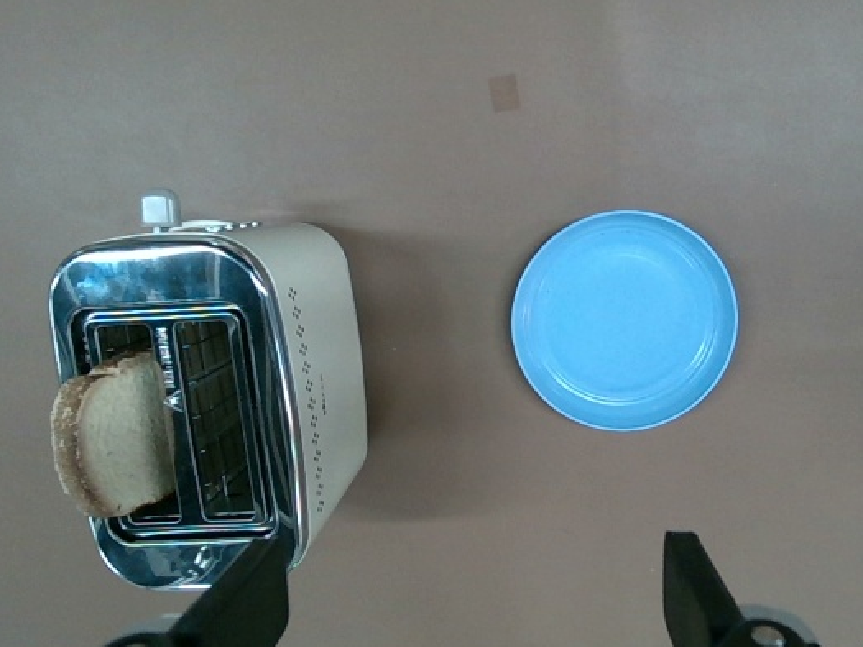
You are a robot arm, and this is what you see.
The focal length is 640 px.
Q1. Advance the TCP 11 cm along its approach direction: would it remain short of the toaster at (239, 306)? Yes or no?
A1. Yes

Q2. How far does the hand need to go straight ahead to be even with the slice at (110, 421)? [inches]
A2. Approximately 9.0 in.

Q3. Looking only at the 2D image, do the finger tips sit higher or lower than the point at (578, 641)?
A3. In the 2D image, the finger tips appear higher than the point at (578, 641).

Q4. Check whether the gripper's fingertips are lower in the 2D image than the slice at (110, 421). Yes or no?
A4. Yes.

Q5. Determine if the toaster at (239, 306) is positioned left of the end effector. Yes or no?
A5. Yes

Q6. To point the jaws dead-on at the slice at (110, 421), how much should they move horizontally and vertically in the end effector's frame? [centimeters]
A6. The in-plane displacement from the gripper axis to the slice at (110, 421) amounts to 24.6 cm left and 3.0 cm down.

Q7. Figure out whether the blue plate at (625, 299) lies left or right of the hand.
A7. Right, that's it.

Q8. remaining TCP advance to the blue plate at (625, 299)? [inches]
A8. Something like 16.3 in.

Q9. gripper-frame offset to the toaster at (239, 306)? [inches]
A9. Move the gripper 6.6 in left, 1.6 in up and 9.5 in forward.

